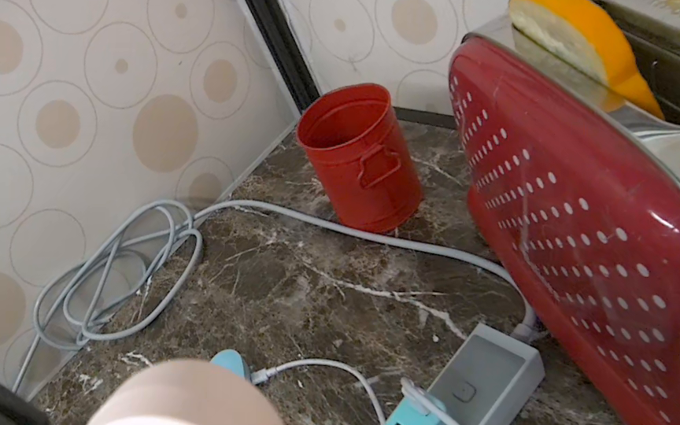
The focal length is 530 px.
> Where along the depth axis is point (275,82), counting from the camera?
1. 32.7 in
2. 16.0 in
1.
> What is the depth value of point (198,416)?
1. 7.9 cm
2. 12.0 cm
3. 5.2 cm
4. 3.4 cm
1.
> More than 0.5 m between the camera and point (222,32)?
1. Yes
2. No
1.
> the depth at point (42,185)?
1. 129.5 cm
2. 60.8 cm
2.
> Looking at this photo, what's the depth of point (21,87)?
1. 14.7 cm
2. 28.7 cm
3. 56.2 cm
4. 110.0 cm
3.
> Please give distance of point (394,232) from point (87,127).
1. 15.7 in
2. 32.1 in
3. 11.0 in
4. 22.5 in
1.
